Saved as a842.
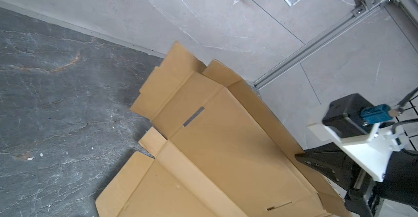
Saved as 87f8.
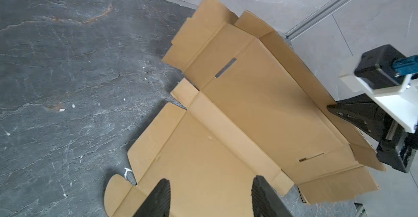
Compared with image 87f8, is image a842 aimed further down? No.
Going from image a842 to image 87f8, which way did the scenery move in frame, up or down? Up.
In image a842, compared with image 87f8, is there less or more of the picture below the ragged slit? Less.
